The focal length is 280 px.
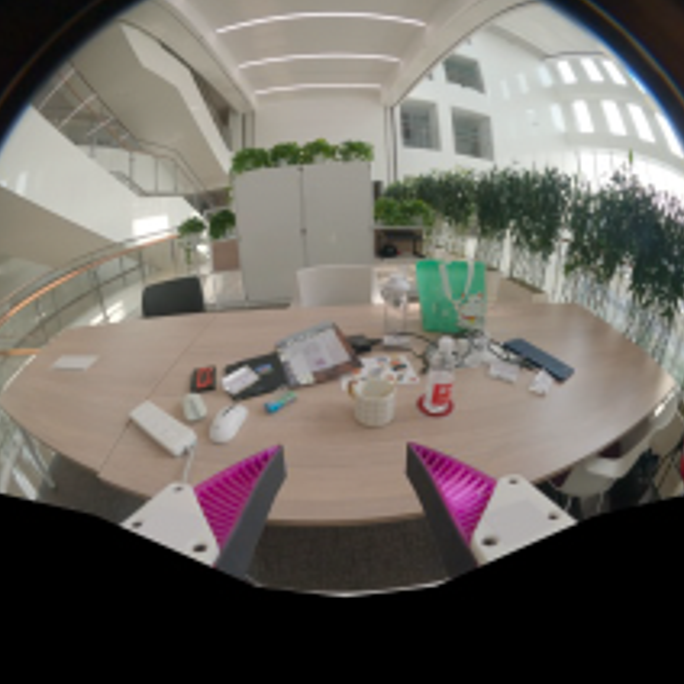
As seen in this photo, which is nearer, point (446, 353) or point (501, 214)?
point (446, 353)

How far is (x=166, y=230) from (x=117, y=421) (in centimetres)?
477.2

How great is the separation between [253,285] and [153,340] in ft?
7.33

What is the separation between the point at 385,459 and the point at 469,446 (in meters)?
0.18

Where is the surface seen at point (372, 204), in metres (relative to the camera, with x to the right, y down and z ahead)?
(0.340, -1.546, 2.906)

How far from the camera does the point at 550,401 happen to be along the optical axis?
0.59 m

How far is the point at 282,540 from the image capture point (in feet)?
3.46

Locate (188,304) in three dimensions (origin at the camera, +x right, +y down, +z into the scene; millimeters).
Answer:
(-951, -228, 1555)

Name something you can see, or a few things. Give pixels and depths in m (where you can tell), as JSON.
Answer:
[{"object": "white cup", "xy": [375, 395]}, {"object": "green tote bag", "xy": [453, 295], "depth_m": 0.922}]

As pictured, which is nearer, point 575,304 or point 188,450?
point 188,450

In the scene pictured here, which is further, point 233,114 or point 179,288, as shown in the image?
point 233,114

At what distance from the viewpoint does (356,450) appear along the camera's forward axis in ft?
1.73

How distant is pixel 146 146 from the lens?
10.318ft

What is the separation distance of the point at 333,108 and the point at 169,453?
7.80m

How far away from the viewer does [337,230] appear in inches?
117.88

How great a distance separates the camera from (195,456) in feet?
1.63

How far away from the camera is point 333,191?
2.79m

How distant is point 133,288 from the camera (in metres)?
3.65
